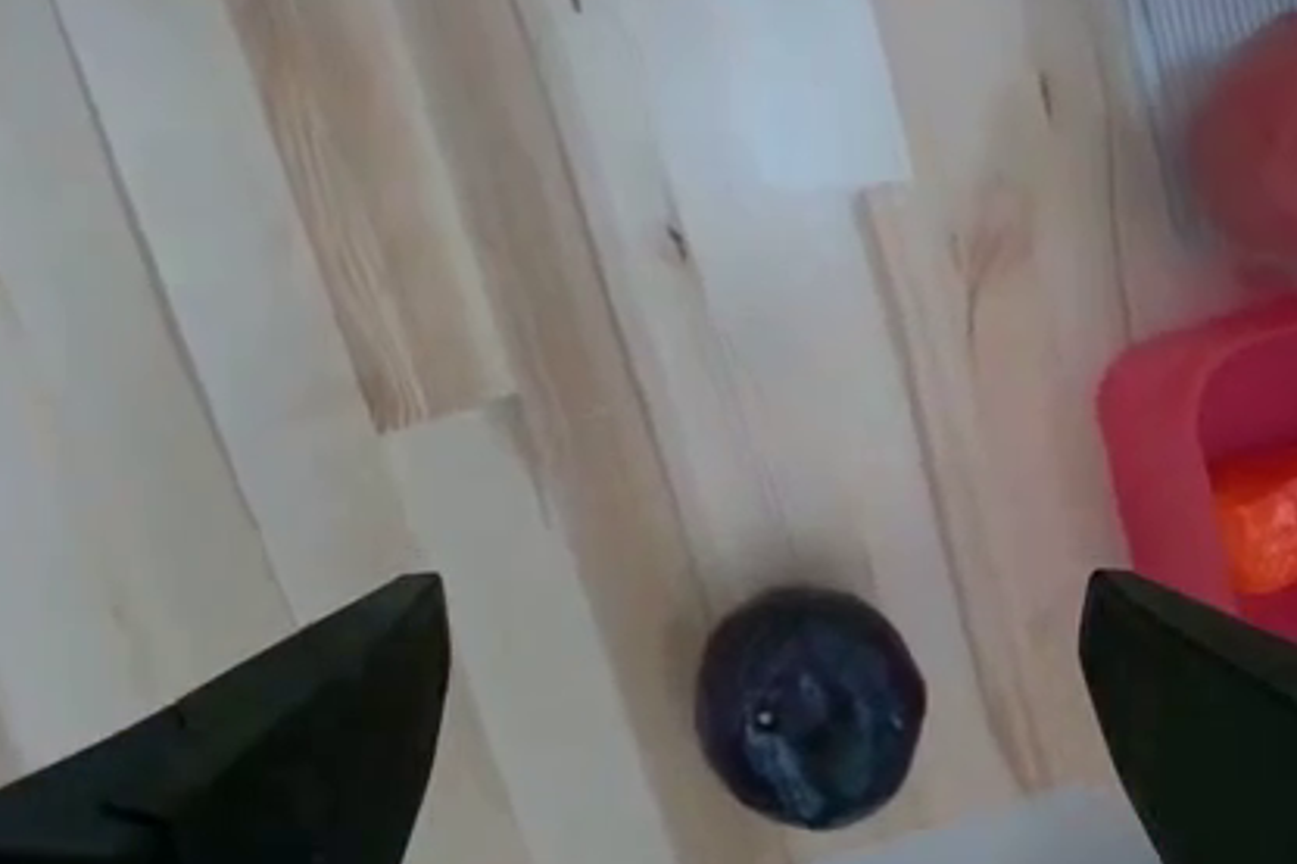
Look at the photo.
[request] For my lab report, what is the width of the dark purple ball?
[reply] About 60 millimetres.
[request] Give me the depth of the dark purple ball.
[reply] About 270 millimetres.
